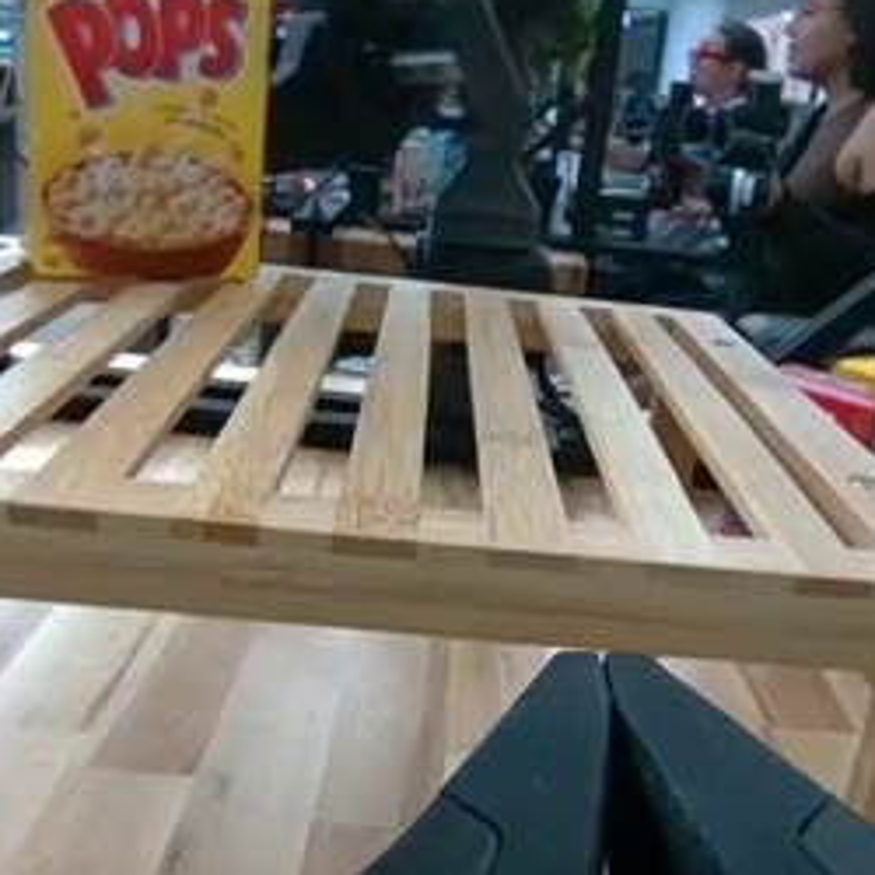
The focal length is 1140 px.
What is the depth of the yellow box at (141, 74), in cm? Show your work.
True span ≈ 7.0 cm
Edge pixels: (29, 72), (267, 78)
Apparent span = √((267 - 29)² + (78 - 72)²) = 238 px
Depth = focal length · true span / apparent span = 1140 · 7.0 / 238 = 33.5 cm
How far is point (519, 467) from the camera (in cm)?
23.8
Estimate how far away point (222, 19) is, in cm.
33.5
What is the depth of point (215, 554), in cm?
19.6
